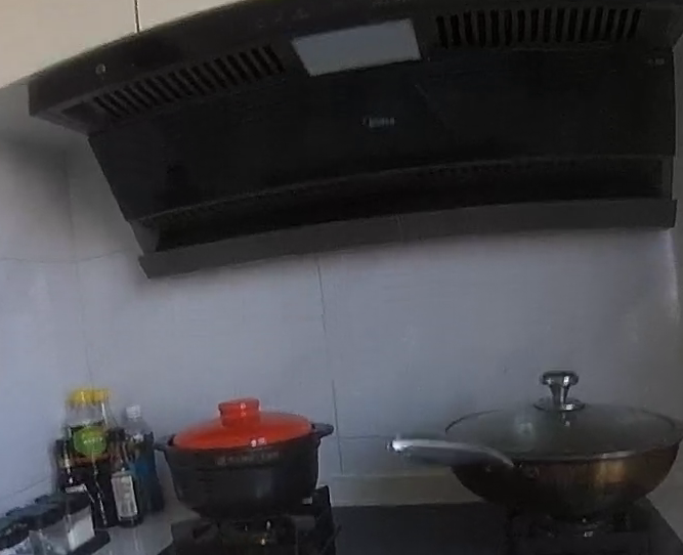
So how far away from us is the surface at [212, 77] in this picture? No need to be exact.
The depth is 84 cm.
Is the surface at [213, 377] farther from the camera than the surface at [646, 117], or is it the other way around?
The surface at [213, 377].
Which of the surface at [563, 83] and the surface at [659, 419] is at the front, depth-wise?
The surface at [659, 419] is closer to the camera.
